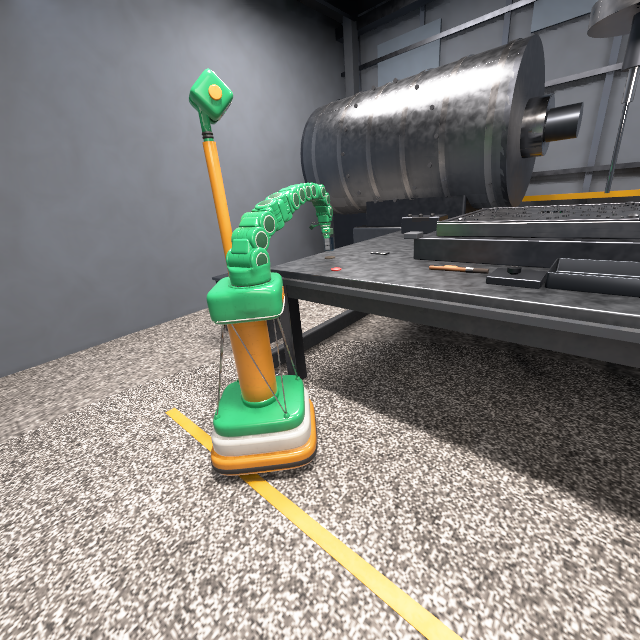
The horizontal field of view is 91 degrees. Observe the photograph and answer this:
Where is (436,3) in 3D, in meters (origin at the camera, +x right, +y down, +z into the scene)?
(1.445, -3.925, 3.863)

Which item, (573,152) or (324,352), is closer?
(324,352)

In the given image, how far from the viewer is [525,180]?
294.6cm

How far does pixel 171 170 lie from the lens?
329.2cm

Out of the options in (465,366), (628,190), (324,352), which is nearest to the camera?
(465,366)

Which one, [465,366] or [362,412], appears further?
[465,366]

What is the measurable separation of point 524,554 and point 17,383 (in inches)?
135.05

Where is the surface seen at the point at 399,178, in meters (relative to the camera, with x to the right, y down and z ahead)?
(0.747, -1.330, 2.928)

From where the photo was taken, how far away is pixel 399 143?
9.006 feet

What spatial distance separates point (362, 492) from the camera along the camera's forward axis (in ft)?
4.33

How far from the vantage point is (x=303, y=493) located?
4.400ft

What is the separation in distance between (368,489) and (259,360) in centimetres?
72.4

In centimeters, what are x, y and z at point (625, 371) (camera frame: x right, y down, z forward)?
(191.1, 32.2, 194.9)

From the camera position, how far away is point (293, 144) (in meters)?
4.43

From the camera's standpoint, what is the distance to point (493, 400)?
5.906 feet

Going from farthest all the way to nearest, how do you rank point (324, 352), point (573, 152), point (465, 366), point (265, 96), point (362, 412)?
point (265, 96)
point (573, 152)
point (324, 352)
point (465, 366)
point (362, 412)

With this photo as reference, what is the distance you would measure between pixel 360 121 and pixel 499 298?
2.64 m

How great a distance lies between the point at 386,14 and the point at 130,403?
531.1cm

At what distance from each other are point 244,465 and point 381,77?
534.9 cm

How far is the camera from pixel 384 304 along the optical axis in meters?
1.46

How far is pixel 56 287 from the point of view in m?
2.76

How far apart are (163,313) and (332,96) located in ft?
13.54
